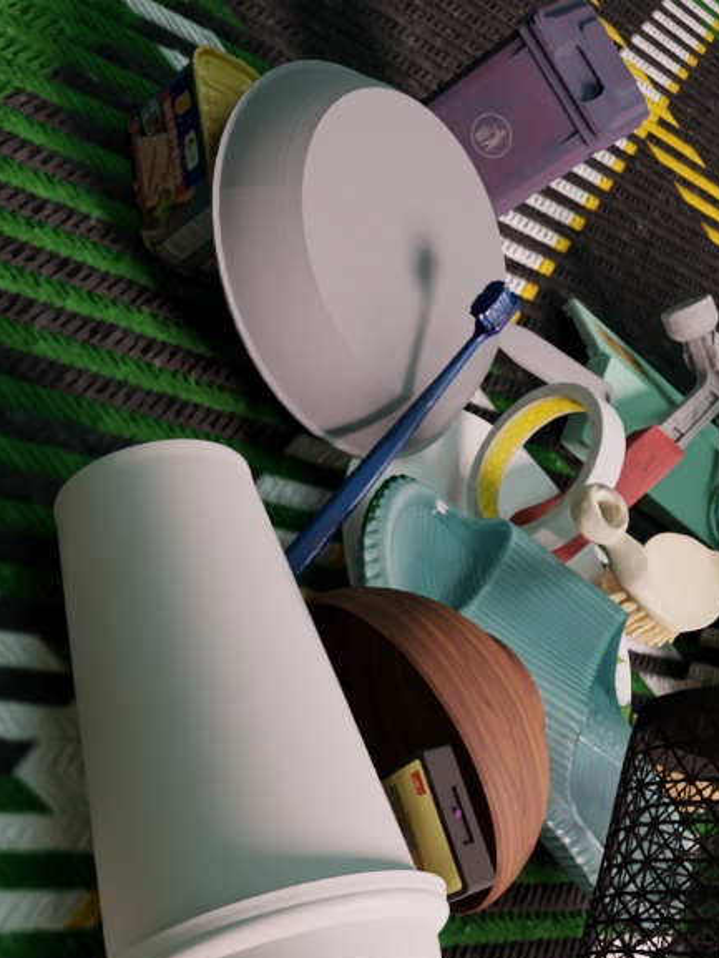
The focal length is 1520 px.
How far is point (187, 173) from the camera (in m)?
0.728
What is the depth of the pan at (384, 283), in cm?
82.5
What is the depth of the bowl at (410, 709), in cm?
65.1
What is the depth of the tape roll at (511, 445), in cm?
79.4
